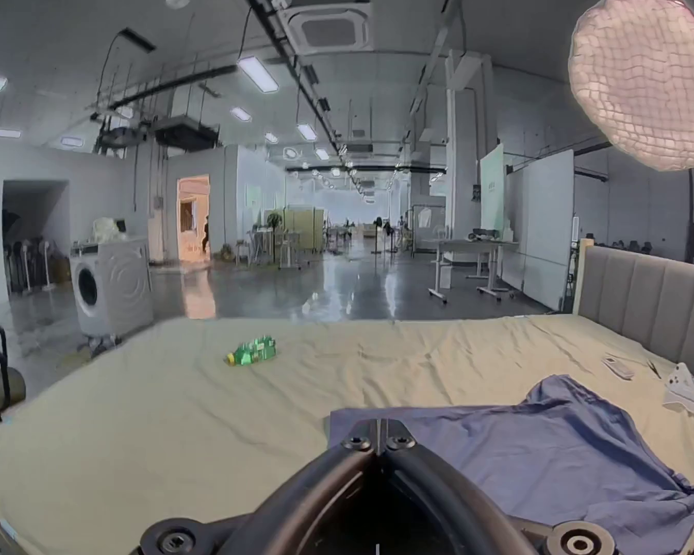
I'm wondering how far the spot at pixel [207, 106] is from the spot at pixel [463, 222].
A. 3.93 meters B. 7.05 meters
B
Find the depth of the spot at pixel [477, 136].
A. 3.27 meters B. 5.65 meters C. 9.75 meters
B
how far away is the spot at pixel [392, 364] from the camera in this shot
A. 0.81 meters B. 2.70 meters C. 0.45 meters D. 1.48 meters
A
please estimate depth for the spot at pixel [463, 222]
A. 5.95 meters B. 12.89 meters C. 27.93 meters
A
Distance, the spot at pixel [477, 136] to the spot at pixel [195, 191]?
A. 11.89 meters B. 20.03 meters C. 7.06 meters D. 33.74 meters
C
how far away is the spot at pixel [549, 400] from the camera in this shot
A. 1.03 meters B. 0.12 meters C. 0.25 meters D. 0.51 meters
D
